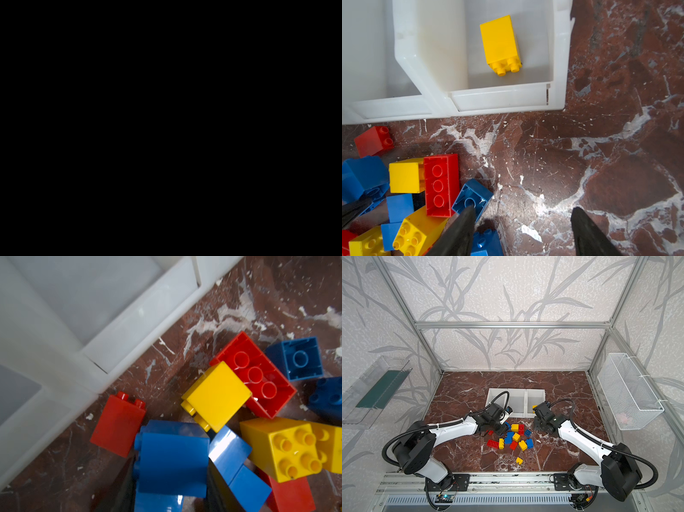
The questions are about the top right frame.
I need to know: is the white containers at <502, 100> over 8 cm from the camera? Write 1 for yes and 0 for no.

1

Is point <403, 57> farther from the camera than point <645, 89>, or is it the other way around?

point <645, 89>

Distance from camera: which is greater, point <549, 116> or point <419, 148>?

point <419, 148>

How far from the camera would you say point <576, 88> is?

~16.7 cm

